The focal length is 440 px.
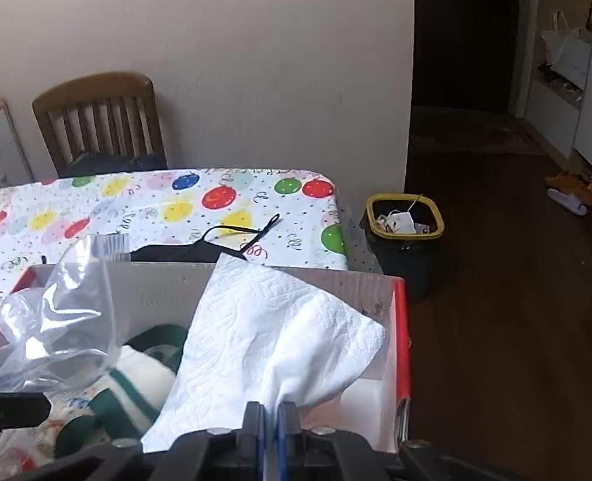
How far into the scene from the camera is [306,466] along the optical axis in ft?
0.31

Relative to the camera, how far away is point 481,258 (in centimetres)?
152.3

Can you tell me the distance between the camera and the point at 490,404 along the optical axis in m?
1.04

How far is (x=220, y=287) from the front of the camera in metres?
0.19

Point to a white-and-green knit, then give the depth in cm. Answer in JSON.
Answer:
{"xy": [140, 373], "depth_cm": 21.6}

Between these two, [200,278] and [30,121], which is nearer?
[200,278]

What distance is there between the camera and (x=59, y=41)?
105.2cm

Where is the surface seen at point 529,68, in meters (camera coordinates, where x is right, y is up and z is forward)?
(1.477, 1.150, 2.345)

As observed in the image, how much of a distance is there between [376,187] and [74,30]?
41.24 inches

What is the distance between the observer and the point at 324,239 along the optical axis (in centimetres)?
46.0

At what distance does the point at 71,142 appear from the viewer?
1236 mm

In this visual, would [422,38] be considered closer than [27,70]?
No

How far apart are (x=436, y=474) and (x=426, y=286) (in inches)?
51.82

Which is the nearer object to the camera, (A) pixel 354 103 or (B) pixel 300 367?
(B) pixel 300 367

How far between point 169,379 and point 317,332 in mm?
97

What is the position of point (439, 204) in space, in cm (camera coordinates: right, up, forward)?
(61.9, 16.8, 182.0)

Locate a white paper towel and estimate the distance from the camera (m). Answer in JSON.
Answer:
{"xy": [275, 338], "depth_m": 0.169}

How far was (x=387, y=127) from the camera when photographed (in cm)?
125.6

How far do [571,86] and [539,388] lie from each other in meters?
1.87
